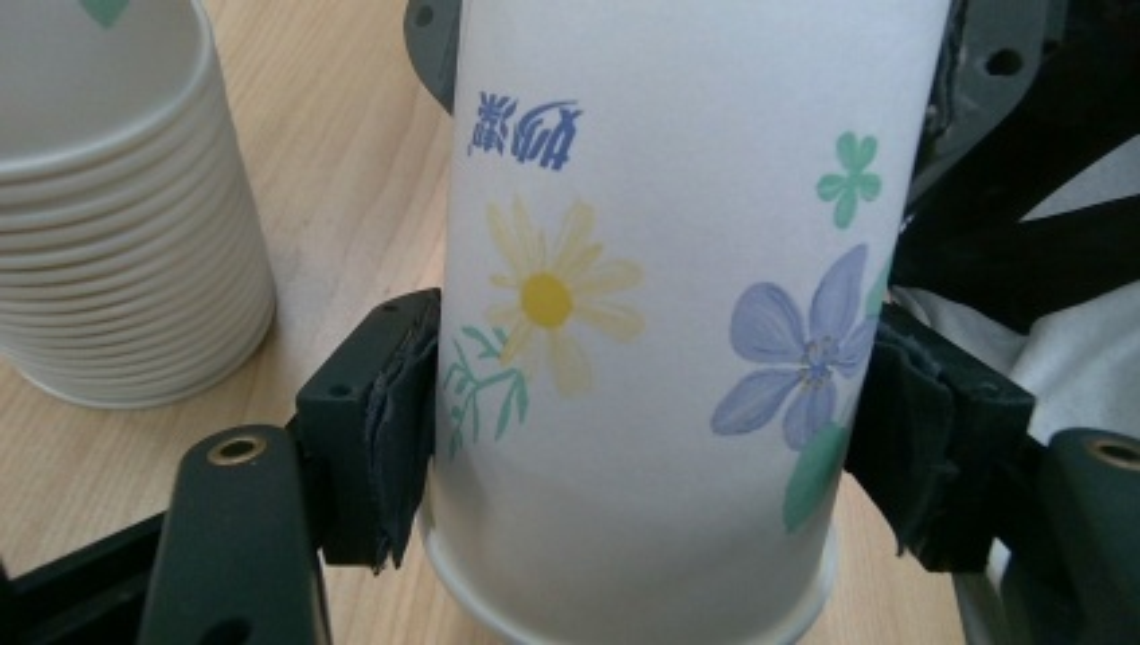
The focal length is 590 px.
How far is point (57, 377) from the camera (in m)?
0.150
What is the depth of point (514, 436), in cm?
6.3
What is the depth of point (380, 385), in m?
0.069
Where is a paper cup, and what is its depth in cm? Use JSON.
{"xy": [686, 133], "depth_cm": 4.9}
